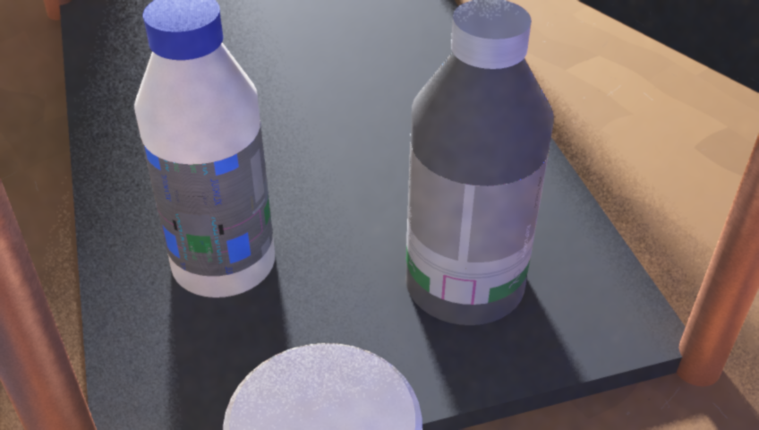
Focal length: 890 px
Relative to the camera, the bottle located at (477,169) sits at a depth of 352mm.
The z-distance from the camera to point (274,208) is 477mm.
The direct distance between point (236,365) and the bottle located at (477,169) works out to 143mm.
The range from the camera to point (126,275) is 441mm.
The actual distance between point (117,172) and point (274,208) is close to 95mm.
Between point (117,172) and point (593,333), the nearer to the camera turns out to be point (593,333).
